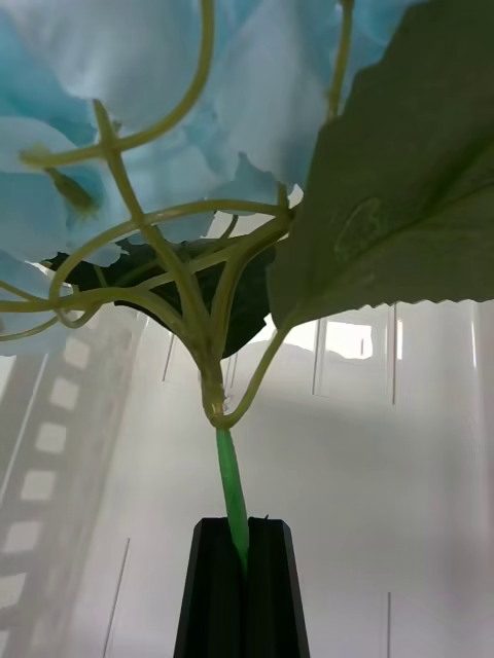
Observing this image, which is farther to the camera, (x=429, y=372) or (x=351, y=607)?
(x=429, y=372)

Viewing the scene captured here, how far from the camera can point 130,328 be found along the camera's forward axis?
0.286 meters

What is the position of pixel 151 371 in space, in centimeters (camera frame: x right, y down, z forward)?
(-6.7, 3.1, 29.1)

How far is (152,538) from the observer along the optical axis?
252mm

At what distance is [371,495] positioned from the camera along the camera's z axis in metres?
0.238

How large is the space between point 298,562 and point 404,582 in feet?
0.190

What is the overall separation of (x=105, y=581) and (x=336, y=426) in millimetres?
173

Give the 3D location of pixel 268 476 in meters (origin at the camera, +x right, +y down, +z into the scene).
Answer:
(0.015, 0.093, 0.254)

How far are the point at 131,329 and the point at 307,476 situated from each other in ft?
0.506

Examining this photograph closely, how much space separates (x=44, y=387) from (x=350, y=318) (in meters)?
0.196

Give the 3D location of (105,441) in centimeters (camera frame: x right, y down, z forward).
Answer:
(-9.3, 7.5, 27.0)

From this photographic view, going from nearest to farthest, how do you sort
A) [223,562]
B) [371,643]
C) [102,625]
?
[223,562] → [371,643] → [102,625]

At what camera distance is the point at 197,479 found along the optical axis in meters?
0.261

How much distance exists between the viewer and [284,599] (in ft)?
0.277

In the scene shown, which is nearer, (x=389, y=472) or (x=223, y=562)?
(x=223, y=562)

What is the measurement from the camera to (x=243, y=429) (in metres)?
0.267

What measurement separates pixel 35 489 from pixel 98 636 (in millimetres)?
102

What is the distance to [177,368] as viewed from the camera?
28.9cm

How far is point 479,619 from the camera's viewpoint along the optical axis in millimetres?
208

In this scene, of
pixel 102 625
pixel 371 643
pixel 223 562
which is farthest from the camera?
pixel 102 625

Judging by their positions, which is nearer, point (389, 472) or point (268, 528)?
point (268, 528)

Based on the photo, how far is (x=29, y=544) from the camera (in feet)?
0.699

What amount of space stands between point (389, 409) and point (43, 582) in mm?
226
